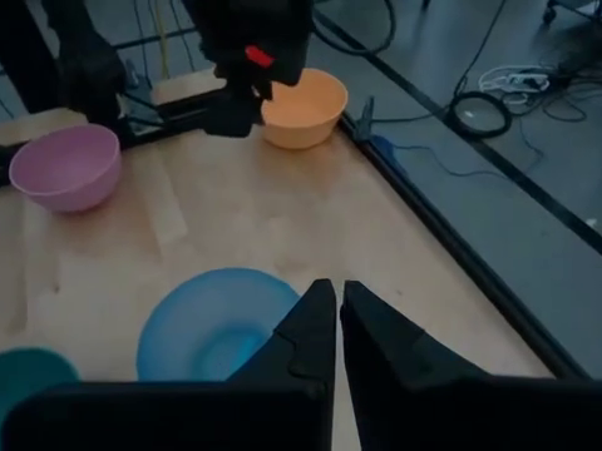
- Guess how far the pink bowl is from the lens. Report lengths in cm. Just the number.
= 62.3
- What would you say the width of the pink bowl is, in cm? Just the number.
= 14.5
